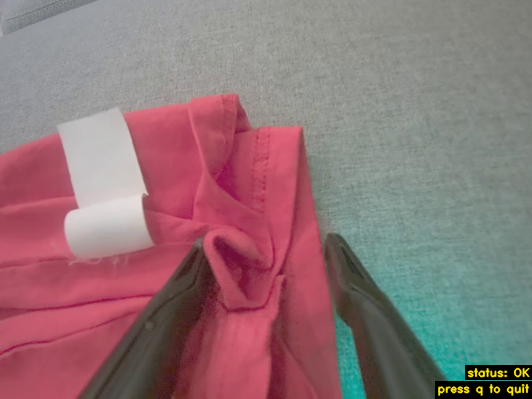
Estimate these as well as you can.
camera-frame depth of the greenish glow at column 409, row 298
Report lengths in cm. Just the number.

8.9

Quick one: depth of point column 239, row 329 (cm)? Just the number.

8.3

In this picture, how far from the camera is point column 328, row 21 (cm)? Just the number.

16.2

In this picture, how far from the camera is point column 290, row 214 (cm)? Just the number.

10.0

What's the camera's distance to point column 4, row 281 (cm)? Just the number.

10.6

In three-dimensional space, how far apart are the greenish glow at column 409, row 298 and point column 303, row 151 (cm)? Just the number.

6.6

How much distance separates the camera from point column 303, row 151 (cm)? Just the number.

11.1

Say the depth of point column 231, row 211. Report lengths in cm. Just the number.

10.1

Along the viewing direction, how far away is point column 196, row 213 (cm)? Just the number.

10.5

